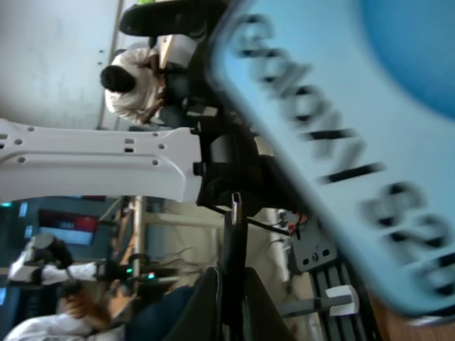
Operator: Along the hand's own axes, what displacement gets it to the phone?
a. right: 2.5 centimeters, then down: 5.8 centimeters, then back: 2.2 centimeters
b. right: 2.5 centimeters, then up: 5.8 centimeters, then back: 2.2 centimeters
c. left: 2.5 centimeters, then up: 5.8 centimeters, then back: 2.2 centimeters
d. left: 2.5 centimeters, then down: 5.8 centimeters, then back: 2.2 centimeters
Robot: b
